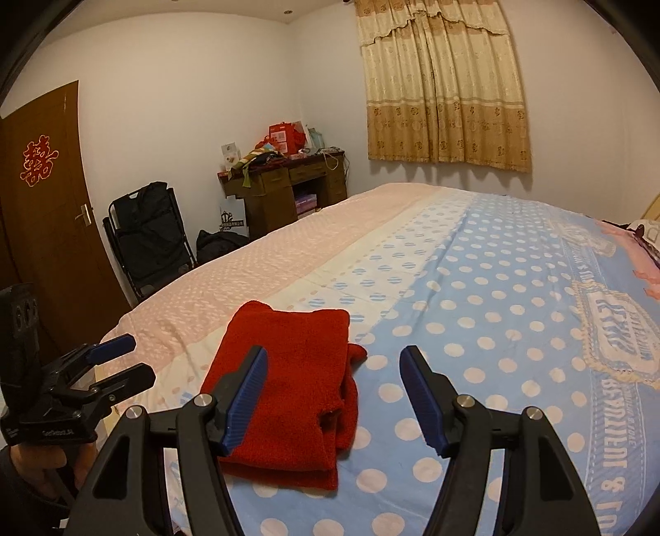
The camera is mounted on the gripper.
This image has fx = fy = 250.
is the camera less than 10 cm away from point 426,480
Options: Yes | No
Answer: No
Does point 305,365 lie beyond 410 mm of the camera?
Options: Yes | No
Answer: No
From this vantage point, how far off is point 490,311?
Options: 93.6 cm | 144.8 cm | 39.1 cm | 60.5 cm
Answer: 39.1 cm
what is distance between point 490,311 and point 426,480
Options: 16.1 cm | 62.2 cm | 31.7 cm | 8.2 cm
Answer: 31.7 cm
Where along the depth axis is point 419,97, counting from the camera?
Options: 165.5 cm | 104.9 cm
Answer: 165.5 cm
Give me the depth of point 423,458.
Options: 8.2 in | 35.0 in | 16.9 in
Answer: 8.2 in
